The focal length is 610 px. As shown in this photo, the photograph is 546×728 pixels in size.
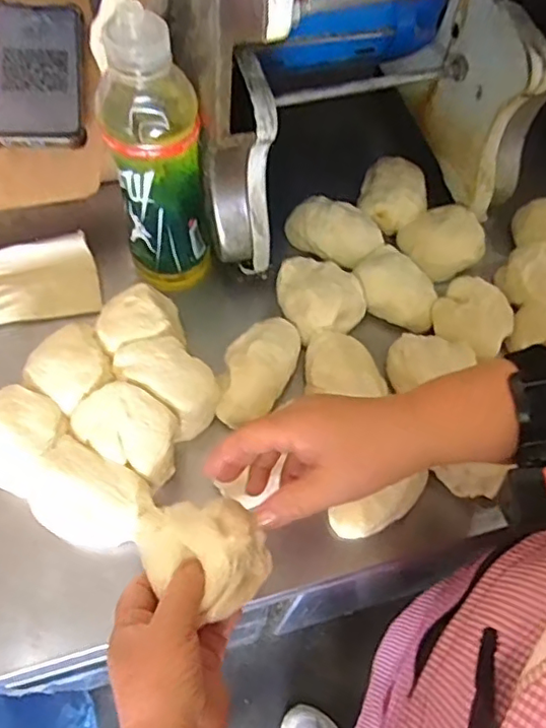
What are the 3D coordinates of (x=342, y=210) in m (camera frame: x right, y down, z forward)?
(0.065, -0.141, 0.577)

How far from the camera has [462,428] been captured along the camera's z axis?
33.4cm

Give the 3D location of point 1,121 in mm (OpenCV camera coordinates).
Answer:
(-216, -192, 506)

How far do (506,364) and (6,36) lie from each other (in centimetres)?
50.6

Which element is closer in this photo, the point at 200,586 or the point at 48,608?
the point at 200,586

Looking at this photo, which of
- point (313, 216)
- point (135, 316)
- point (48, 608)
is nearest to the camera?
point (48, 608)

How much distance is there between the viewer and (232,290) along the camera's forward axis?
586 millimetres

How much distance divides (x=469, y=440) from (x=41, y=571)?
32.9 cm

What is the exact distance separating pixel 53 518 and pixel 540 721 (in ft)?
1.130

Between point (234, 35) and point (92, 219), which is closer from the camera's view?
point (234, 35)

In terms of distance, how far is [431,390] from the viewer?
0.352m

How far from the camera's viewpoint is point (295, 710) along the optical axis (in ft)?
3.511

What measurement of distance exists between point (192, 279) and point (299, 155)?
20.2 cm

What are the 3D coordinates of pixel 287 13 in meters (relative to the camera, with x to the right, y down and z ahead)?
(0.008, -0.192, 0.351)

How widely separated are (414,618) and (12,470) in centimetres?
36.3

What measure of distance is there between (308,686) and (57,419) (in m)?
0.919

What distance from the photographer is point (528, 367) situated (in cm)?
33.6

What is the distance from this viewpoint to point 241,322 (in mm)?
623

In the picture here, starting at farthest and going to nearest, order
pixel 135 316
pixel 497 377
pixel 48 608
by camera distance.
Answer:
pixel 135 316, pixel 48 608, pixel 497 377

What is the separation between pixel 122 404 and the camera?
1.474 ft

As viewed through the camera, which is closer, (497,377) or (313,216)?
(497,377)

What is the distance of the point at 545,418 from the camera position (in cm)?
32.3

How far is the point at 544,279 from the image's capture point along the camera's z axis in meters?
0.543
